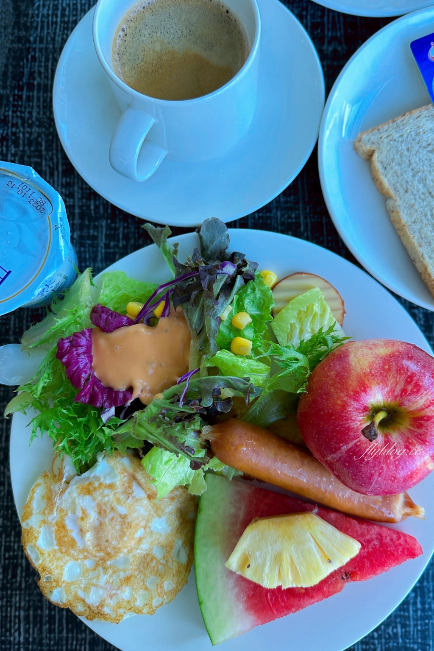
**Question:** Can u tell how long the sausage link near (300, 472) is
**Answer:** 12.4 cm

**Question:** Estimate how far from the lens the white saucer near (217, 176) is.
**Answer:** 37.1 cm

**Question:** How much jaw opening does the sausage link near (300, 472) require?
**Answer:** 2.3 cm

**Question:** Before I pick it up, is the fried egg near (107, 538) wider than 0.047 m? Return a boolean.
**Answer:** true

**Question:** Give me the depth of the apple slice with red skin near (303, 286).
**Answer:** 38.1 cm

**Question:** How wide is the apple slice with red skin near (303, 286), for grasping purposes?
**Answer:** 3.8 cm

